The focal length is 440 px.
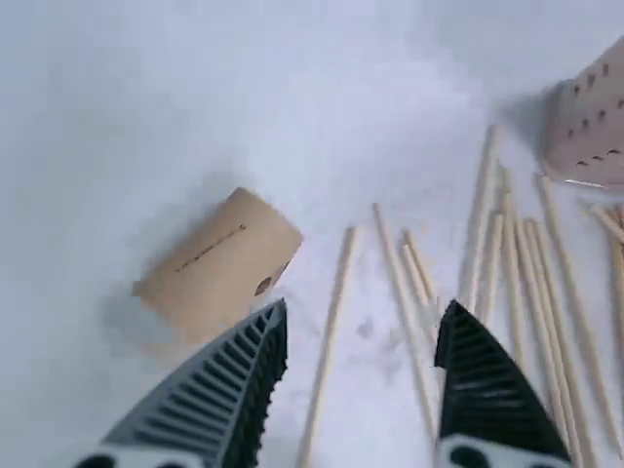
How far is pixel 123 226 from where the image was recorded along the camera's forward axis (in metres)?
0.292

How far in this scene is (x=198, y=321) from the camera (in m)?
0.237

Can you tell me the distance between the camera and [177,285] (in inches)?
9.47

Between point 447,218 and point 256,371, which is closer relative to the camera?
point 256,371

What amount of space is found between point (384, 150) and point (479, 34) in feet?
0.321

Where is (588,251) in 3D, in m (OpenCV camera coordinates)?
(0.186, 0.015, 0.290)

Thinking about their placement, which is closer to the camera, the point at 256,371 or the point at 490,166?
the point at 256,371

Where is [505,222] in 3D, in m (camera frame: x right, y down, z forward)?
(0.132, -0.004, 0.290)

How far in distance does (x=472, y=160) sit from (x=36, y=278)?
29.6 centimetres

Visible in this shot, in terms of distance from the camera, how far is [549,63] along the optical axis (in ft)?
0.952

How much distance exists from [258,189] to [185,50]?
10.4 cm

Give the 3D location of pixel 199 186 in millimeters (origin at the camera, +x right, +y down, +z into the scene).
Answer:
(-68, -28, 292)

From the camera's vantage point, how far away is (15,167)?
29.2cm

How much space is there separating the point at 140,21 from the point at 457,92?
21.4cm

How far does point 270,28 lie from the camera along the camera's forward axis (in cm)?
29.5

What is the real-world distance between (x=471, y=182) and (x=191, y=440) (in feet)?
0.836

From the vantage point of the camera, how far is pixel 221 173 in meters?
0.292

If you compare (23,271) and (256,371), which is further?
(23,271)

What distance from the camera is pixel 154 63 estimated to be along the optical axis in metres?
0.294

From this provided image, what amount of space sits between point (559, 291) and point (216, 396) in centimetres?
27.1

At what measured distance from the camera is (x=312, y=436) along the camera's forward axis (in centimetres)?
28.9
